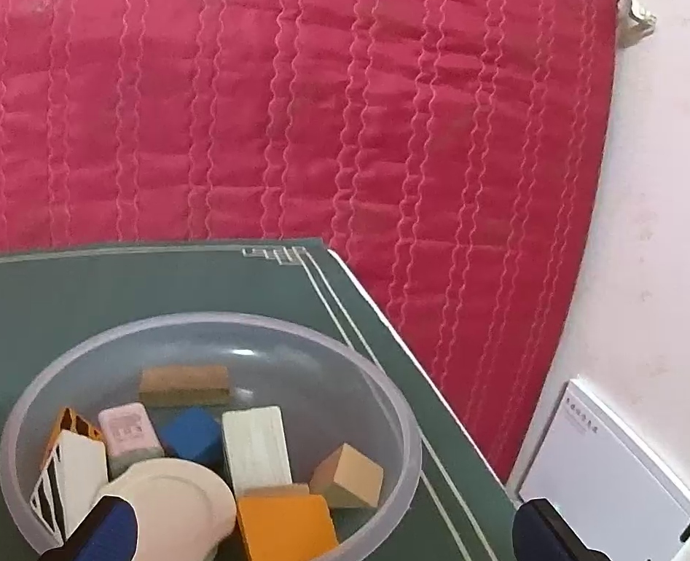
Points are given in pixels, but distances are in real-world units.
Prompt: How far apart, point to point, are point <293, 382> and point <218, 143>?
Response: 0.38 m

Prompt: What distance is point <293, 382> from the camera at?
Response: 0.30 m

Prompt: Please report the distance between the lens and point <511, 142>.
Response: 0.66 m

